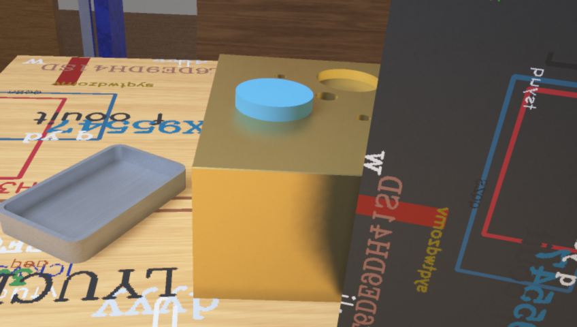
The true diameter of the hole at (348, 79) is 4.2 cm.
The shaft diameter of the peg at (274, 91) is 4.2 cm.
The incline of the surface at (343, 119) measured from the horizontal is 0°.
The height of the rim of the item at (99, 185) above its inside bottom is 1.1 cm.
